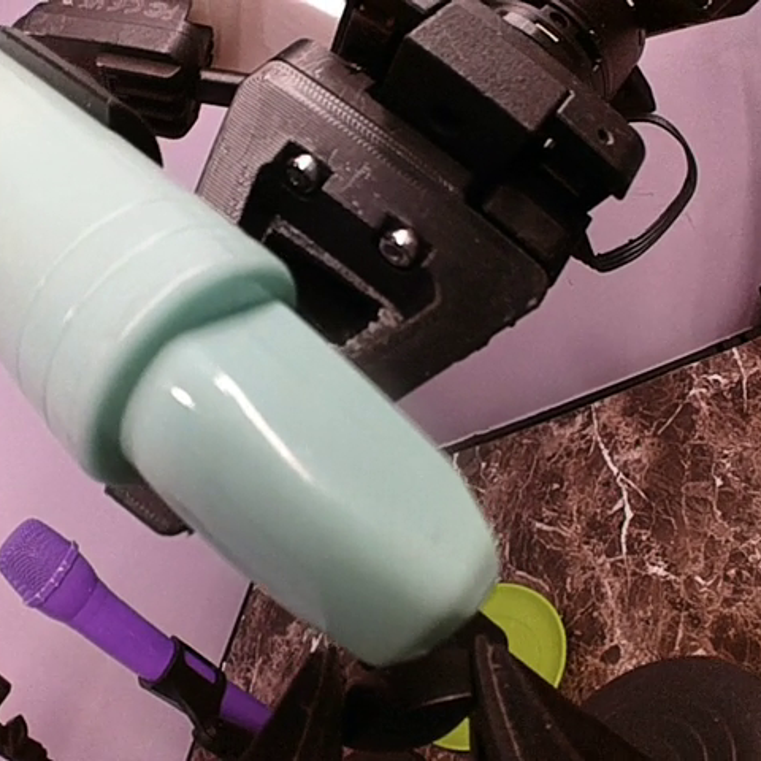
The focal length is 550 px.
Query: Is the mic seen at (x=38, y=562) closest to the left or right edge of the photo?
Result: left
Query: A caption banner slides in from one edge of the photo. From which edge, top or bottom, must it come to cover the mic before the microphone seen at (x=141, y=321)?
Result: bottom
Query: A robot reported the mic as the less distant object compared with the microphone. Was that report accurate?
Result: no
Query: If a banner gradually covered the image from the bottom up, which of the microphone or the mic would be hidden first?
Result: the mic
